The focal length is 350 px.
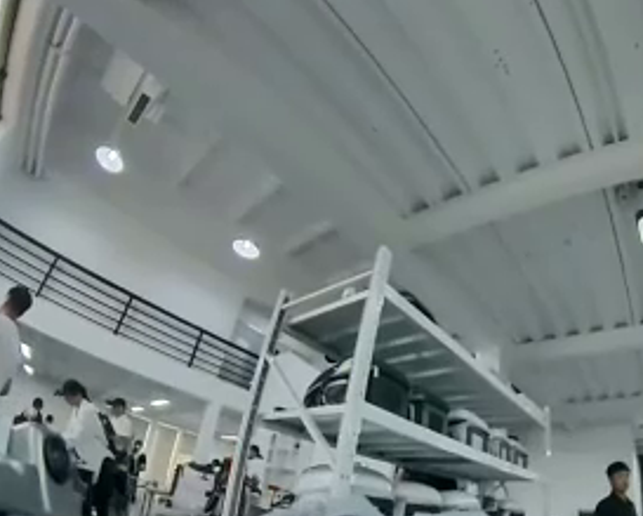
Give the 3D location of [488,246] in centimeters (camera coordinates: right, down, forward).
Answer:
(113.6, -12.6, 233.7)

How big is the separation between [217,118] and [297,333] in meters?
1.21

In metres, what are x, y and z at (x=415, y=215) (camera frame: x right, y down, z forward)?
(0.582, -0.286, 2.285)

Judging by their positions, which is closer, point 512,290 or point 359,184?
point 359,184

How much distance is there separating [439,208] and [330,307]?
1.12 meters

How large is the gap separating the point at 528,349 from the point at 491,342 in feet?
2.16

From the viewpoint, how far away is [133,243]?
6735 mm

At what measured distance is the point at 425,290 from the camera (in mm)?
2497

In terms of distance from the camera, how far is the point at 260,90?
191.1cm

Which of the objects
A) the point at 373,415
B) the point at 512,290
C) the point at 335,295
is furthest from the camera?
the point at 512,290

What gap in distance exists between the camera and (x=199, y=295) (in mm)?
7160

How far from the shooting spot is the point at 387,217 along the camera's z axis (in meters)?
2.29

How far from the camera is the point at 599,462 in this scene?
3.74 metres

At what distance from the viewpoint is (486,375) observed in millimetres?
1567

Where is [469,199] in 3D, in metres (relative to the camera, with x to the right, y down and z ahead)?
(0.826, -0.374, 1.990)

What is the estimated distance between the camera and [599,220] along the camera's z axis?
71.14 inches

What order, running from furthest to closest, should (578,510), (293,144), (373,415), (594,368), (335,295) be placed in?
(578,510), (594,368), (293,144), (335,295), (373,415)

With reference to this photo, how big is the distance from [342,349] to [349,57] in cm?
136.8

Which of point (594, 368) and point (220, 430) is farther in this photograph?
point (220, 430)

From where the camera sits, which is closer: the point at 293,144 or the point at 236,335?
the point at 293,144

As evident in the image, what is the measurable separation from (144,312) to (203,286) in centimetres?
119.1

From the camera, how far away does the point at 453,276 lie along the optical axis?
267.8cm

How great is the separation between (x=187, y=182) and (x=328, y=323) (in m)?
4.69
